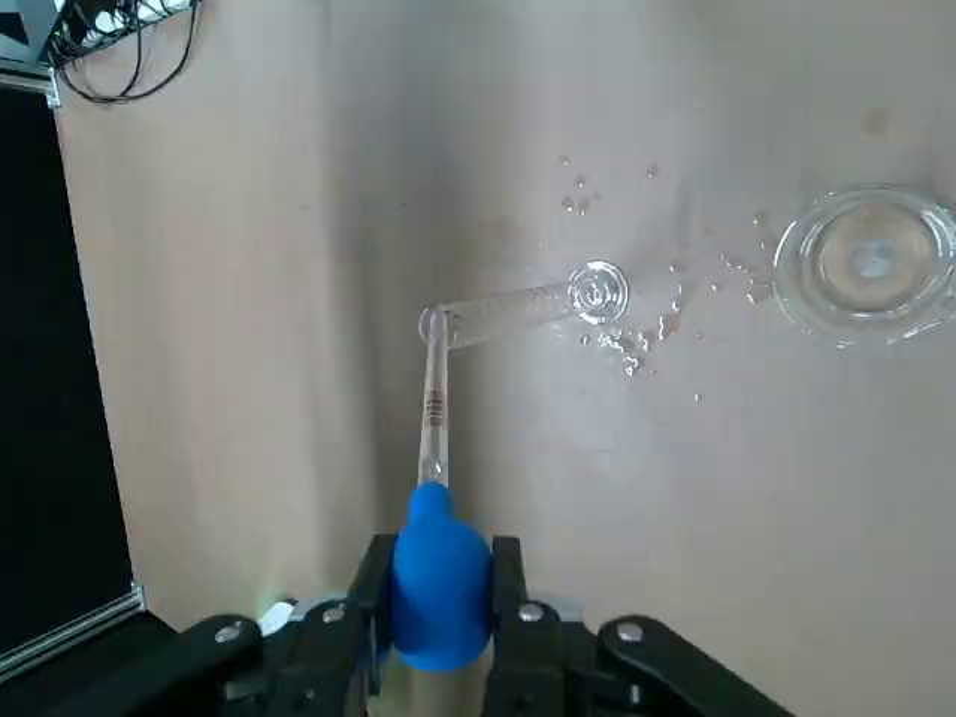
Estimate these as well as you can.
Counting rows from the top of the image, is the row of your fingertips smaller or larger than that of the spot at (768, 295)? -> The row number is larger for the fingertips.
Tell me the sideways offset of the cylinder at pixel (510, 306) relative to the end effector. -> 2.9 cm to the right.
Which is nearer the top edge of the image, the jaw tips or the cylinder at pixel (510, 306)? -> The cylinder at pixel (510, 306) is closer to the top edge than the jaw tips.
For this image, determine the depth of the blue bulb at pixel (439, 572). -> It's about 13.0 cm away.
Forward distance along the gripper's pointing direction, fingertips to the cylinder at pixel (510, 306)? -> Estimated 26.5 cm.
